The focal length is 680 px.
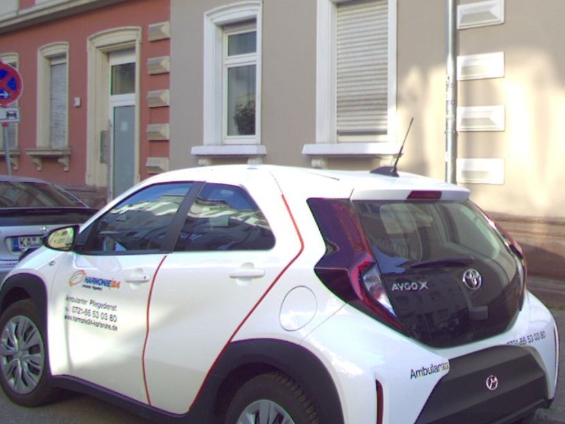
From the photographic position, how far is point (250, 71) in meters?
10.8

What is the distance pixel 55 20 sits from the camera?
13.8 m

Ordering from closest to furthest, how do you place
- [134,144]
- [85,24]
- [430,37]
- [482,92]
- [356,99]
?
[482,92], [430,37], [356,99], [134,144], [85,24]

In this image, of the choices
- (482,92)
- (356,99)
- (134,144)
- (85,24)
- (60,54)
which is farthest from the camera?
(60,54)

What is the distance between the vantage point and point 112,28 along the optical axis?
12237mm

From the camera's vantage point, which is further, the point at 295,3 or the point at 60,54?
the point at 60,54

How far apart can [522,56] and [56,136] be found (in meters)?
10.5

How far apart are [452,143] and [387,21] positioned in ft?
6.16

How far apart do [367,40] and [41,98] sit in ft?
28.0

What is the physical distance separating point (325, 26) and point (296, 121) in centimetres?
128

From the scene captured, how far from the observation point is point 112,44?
1235 cm

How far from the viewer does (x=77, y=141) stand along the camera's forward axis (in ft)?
43.8

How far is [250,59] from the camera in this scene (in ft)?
32.7

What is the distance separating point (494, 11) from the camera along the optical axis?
21.2ft

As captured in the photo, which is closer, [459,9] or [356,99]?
[459,9]

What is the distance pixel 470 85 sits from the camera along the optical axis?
6781 mm

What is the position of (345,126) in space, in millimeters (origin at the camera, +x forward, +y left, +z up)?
(8591, -821, 1057)

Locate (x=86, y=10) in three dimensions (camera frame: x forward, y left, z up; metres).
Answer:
(12.87, 3.57, 3.63)

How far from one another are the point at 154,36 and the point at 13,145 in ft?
20.0

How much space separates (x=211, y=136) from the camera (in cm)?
1041

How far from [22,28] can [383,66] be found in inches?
381

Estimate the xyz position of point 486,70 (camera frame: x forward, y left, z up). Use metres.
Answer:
(6.59, -2.08, 1.39)

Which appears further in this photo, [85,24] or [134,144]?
[85,24]
